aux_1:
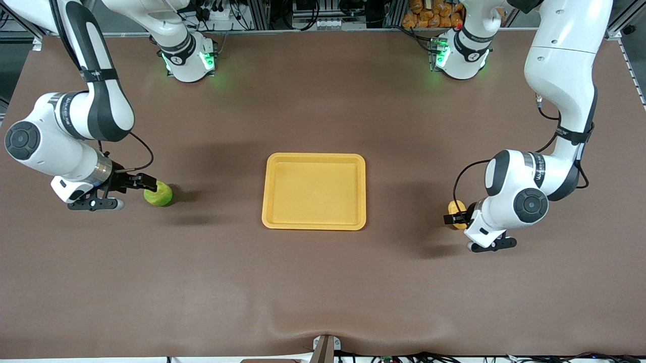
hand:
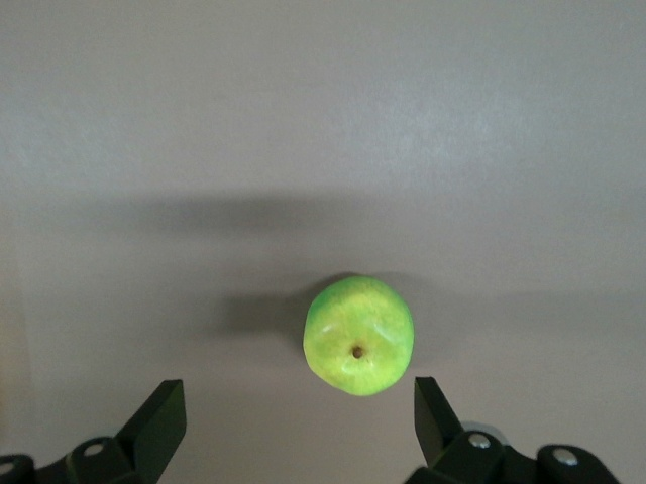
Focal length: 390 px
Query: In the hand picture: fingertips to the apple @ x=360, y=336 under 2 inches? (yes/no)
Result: no
